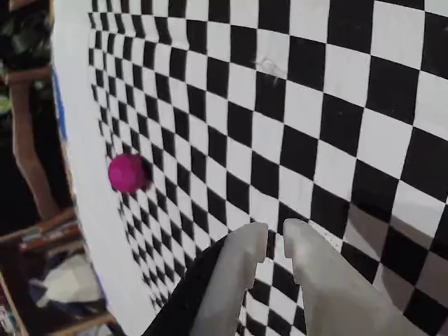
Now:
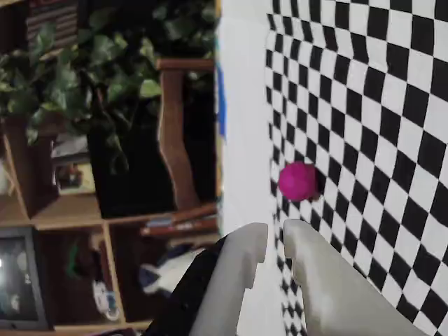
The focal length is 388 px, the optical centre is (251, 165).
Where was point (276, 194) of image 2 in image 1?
[116, 189]
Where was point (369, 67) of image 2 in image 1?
[172, 48]
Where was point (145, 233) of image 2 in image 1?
[24, 248]
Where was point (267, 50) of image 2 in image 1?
[89, 49]
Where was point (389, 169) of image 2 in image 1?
[204, 147]
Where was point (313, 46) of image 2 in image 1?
[125, 37]
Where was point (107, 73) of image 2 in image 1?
out of view
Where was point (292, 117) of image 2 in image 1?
[115, 110]
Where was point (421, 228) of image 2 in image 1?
[246, 201]
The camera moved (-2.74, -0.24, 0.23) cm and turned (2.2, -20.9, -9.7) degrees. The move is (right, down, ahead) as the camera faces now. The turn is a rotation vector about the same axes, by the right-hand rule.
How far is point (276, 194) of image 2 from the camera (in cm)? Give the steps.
Same point in image 1: (116, 189)
Lens distortion: too large to triangulate
Depth ≈ 42.0 cm
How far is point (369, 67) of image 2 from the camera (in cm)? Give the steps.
Same point in image 1: (172, 48)
Lens distortion: too large to triangulate
Depth ≈ 22.6 cm
